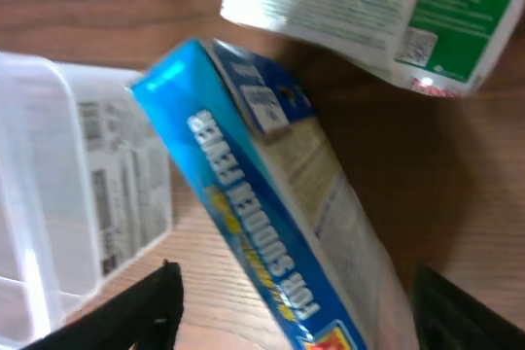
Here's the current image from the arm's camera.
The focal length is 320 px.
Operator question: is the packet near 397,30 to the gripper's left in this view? No
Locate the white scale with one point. Not in view
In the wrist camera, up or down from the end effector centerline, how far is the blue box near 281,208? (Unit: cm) 2.7 up
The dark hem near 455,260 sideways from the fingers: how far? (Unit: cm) No dark hem in view
